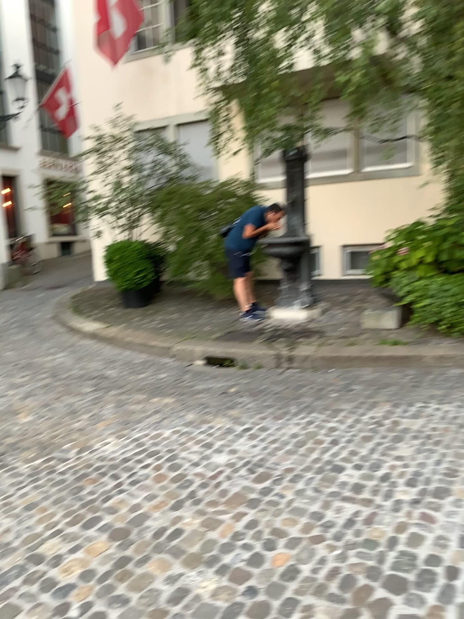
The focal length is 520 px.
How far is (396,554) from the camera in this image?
2197mm

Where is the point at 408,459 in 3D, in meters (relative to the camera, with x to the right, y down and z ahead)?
(1.02, 0.88, 3.00)

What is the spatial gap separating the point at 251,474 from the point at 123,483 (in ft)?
2.40

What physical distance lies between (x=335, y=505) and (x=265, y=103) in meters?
3.67

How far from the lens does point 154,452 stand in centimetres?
331

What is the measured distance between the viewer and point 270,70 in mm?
4371

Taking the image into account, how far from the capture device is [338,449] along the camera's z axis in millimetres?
3189

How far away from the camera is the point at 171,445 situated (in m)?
3.41

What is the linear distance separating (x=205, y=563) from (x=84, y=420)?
196cm

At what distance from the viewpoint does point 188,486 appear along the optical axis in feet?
9.43

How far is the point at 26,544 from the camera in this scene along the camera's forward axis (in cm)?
246

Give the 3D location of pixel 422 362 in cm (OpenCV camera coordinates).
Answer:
(179, 52, 485)

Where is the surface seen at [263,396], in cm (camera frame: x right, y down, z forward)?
(25, 74, 428)

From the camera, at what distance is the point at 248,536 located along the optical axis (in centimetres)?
239

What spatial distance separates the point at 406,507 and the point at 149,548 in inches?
48.9

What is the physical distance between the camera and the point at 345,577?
2.08 m

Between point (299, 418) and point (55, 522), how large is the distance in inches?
71.0
